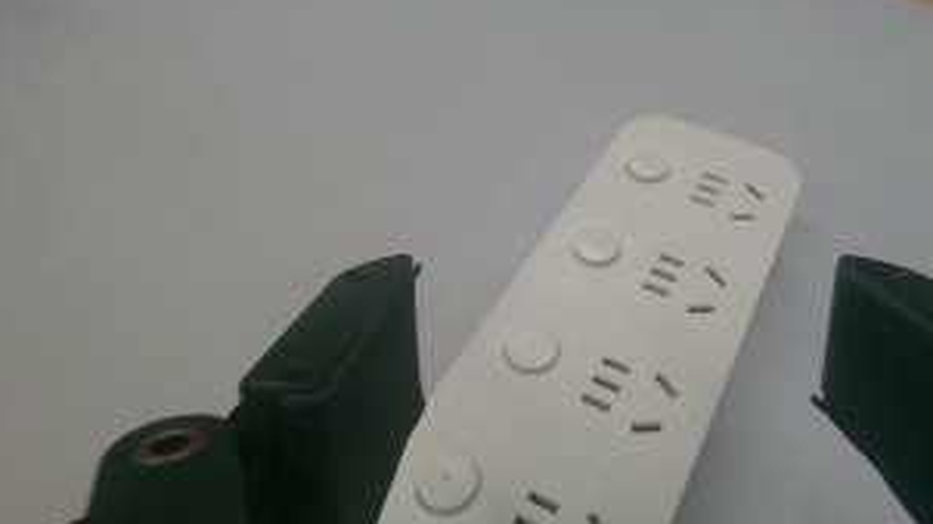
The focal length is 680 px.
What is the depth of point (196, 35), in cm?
33.3
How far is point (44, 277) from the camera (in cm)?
23.0
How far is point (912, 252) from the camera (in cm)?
25.9
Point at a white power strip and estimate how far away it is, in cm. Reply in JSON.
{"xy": [556, 444], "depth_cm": 16.5}
